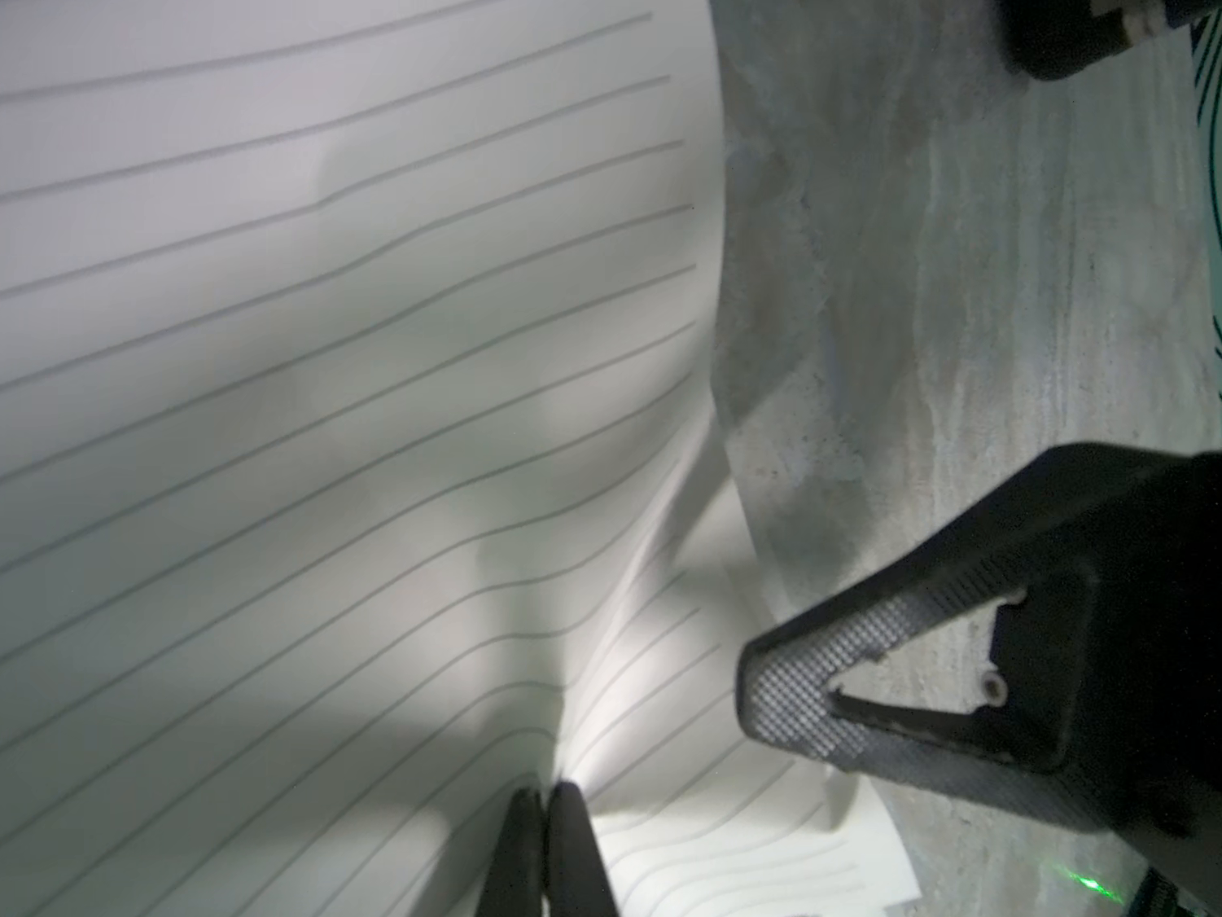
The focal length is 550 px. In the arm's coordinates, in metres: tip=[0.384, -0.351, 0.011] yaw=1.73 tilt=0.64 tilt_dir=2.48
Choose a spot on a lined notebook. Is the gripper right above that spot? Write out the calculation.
Lined notebook: at (262, 550)
Going straight down, the gripper lands at: (532, 787)
Offset right in the image ~ -0.043 m
Offset up in the image ~ 0.044 m
Image right, in the arm's axes = (cos(yaw), sin(yaw)) = (cos(1.73), sin(1.73)) = (-0.159, 0.987)
Image up, in the arm's axes = (-sin(yaw), cos(yaw)) = (-0.987, -0.159)
Move = offset right * image right + offset up * image up = -0.043 * (-0.159, 0.987) + 0.044 * (-0.987, -0.159) = (-0.037, -0.049) m
Goal = tip + move = (0.384, -0.351) + (-0.037, -0.049) = (0.347, -0.400) m
Distance to move = sqrt((-0.037)**2 + (-0.049)**2) = 0.061 m
Lined up (within 0.02 m)? 0.061 >= 0.02, so no
